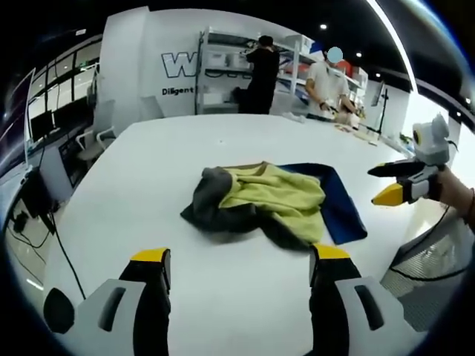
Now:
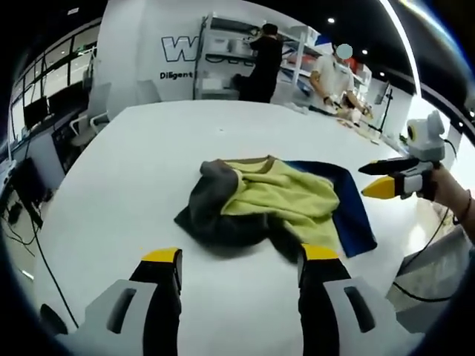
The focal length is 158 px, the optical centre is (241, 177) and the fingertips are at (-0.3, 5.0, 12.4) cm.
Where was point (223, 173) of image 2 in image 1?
[219, 175]
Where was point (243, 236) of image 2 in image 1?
[236, 225]
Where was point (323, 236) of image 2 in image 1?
[307, 224]
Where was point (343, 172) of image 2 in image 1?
[329, 170]
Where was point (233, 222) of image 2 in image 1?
[228, 213]
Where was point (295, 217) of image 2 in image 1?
[283, 209]
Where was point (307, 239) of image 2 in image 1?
[294, 227]
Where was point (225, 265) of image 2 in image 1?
[222, 249]
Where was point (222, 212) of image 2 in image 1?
[219, 206]
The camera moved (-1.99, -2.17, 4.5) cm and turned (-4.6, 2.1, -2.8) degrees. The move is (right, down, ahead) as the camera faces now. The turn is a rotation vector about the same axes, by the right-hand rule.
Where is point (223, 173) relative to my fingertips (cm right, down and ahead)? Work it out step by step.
In image 1: (219, 175)
Lens distortion: small
Without the rotation = (219, 175) rotated by (4.6, -2.1, 2.8) degrees = (213, 161)
Parallax in y = 161 - 173 = -12 px
Pixels from centre = 161 - 177 = -16 px
Depth = (focal length · move down - pixels from centre · move ahead) / parallax = (158 · (-2.17) - (-16) · 4.5) / (-12) = (-342.86 - (-72)) / (-12) = -270.86 / (-12) = 22.6 cm
Right of the camera = (x - centre x) · depth / focal length = (223 - 241) · 22.6 / 158 = -2.6 cm
Down from the camera = (y - centre y) · depth / focal length = (173 - 177) · 22.6 / 158 = -0.6 cm
Offset = (right, down, depth) - fingertips = (-2.6, -0.6, 22.6) - (-0.3, 5.0, 12.4) = (-2.3, -5.6, 10.2) cm
Between the fingers? no
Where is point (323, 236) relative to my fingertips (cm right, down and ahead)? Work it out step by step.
In image 1: (307, 224)
Lens distortion: too large to triangulate
Depth ≈ 18.6 cm
Right of the camera ≈ 11.4 cm
Down from the camera ≈ 8.2 cm
Offset = (right, down, depth) - fingertips = (11.4, 8.2, 18.6) - (-0.3, 5.0, 12.4) = (11.7, 3.2, 6.2) cm
Between the fingers? no
